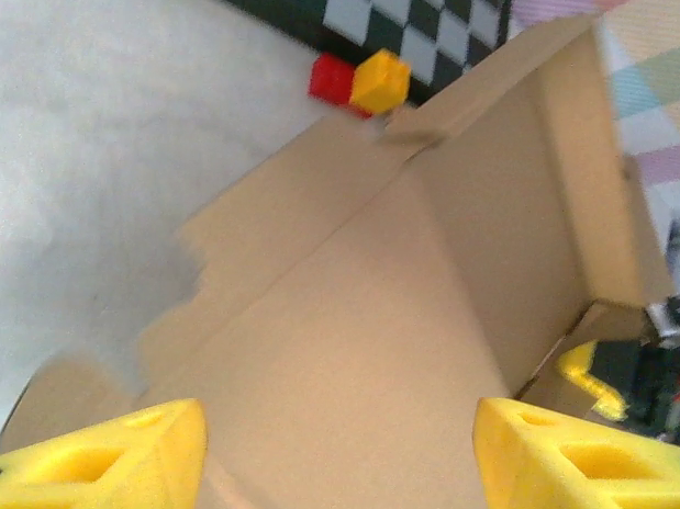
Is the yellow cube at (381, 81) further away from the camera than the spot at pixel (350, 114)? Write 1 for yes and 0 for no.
0
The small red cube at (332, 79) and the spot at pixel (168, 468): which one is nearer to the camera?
Should be the spot at pixel (168, 468).
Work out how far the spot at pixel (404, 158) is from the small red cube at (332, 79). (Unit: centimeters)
Around 18.1 centimeters, point to point.
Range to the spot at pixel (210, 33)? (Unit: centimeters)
33.3 centimeters.
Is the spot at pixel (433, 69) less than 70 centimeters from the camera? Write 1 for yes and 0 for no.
1
